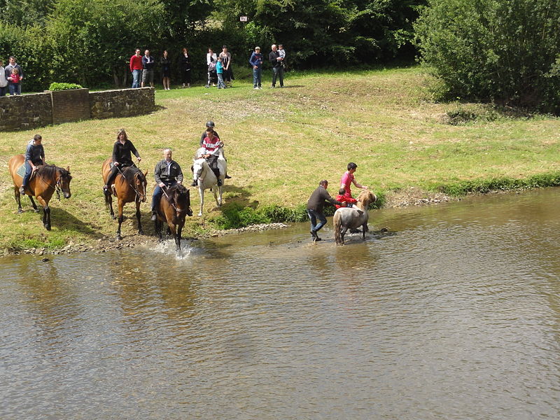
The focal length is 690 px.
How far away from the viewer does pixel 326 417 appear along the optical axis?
9.24 meters

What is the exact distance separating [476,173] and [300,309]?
13285 millimetres

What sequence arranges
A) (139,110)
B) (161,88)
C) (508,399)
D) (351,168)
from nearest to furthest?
(508,399), (351,168), (139,110), (161,88)

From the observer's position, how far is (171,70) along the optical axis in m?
40.5

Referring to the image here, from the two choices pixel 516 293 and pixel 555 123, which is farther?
pixel 555 123

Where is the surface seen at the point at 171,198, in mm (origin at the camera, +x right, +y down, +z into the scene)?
(-2730, -290, 17328)

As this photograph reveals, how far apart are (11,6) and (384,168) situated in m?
29.9

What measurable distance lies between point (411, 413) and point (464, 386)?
1.11 meters

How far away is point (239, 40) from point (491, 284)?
31638 mm

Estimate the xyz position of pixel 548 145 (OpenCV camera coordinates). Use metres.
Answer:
(10.81, -2.61, 27.83)

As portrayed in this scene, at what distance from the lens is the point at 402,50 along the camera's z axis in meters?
46.0

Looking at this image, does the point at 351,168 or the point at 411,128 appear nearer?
the point at 351,168

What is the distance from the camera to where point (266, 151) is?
2672 centimetres

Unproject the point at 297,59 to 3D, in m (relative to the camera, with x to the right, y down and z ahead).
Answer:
(1.10, -9.30, 42.59)

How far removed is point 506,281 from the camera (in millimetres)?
14289

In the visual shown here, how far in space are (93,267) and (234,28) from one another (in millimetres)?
28975

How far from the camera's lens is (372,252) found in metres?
17.0

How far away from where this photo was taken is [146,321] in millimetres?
13000

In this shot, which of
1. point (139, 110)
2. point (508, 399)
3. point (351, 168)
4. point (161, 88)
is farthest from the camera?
point (161, 88)

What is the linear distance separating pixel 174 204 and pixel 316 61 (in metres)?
28.8

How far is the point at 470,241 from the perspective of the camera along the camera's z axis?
1750 centimetres

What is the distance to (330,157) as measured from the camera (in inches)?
1046
